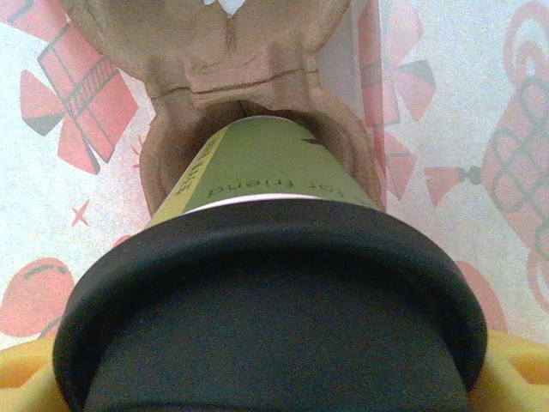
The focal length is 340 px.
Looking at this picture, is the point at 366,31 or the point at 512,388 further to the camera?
the point at 366,31

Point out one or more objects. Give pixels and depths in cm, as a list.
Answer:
- black lid (274, 309): 5.6 cm
- takeout coffee (268, 167): 8.4 cm
- brown cardboard carrier (249, 73): 14.5 cm

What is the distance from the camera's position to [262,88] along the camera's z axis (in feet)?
0.488

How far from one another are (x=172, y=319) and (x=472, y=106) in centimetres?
18.8

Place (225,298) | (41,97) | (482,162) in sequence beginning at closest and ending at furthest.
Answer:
(225,298), (41,97), (482,162)

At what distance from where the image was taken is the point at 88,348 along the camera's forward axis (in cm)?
6.8

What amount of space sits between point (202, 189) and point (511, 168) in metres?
0.194

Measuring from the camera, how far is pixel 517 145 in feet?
0.621

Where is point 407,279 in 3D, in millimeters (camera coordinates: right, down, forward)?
(26, 14, 67)

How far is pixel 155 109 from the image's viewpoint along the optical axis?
155 mm

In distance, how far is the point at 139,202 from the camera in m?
0.202

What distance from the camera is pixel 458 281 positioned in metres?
0.064

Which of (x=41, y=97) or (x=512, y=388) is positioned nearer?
(x=512, y=388)

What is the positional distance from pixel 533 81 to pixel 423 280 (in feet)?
0.559

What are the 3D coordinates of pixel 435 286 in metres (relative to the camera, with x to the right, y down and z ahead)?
(0.031, 0.015, 0.065)

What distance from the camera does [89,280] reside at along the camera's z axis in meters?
0.062

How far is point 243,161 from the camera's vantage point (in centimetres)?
9.1
